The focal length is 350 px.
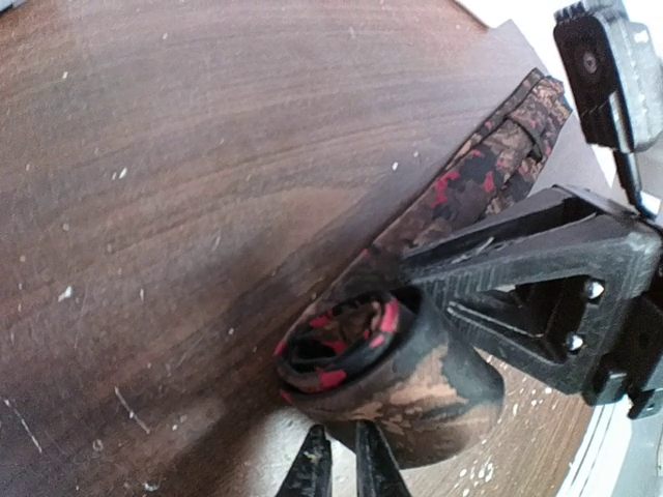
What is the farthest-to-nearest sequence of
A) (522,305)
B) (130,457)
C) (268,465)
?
(522,305) → (268,465) → (130,457)

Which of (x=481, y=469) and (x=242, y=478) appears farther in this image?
(x=481, y=469)

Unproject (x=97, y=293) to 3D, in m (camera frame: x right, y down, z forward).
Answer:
(-0.081, 0.012, 0.096)

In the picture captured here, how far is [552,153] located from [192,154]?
0.35 metres

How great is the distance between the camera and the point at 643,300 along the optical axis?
8.7cm

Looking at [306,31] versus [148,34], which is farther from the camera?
[306,31]

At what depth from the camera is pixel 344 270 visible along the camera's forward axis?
14.6cm

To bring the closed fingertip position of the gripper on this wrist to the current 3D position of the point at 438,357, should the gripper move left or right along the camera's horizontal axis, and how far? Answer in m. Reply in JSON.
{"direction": "right", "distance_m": 0.024}

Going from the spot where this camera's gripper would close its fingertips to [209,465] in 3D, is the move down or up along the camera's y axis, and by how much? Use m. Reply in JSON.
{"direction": "down", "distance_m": 0.019}

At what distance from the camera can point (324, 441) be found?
8.0 centimetres

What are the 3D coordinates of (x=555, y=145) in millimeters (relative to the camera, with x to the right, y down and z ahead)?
(240, -127, 327)

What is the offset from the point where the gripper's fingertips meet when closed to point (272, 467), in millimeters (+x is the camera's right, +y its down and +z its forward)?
(-26, 24, 17)

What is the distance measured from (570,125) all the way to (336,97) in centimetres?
40.4

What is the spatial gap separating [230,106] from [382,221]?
88 mm

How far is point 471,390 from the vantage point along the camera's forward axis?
3.35 inches

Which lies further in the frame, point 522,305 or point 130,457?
point 522,305

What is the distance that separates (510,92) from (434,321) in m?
0.31

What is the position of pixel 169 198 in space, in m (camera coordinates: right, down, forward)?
(-0.063, -0.022, 0.116)

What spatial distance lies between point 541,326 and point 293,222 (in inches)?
4.31

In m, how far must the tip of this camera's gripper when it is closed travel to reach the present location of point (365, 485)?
0.03

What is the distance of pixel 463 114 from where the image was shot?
0.761ft

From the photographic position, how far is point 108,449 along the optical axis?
0.08 m

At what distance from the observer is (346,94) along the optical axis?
0.17 m

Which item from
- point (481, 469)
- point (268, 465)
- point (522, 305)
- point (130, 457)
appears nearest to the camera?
point (130, 457)

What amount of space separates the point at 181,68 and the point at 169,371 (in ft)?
0.41

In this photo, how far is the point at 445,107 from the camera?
22.2 cm

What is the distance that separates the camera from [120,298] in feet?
0.33
